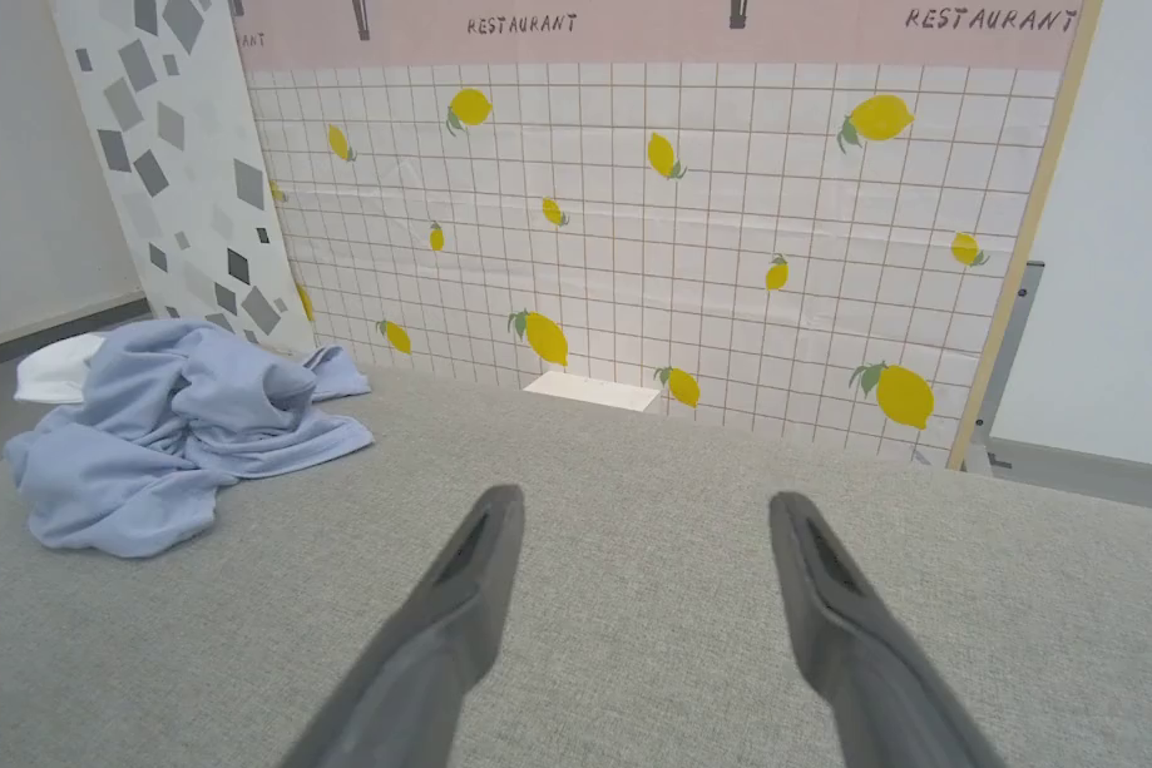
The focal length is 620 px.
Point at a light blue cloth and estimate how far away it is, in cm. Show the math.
Pixel: (197, 417)
Edge pixels: (130, 325), (216, 489)
Span in the image = √((216 − 130)² + (489 − 325)²) = 185 px
True span ≈ 11.8 cm
Depth = focal length × true span / span in the image = 620 × 11.8 / 185 = 39.5 cm
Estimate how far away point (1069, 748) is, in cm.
22.9
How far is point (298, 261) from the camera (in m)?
1.215
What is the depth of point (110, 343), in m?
0.373
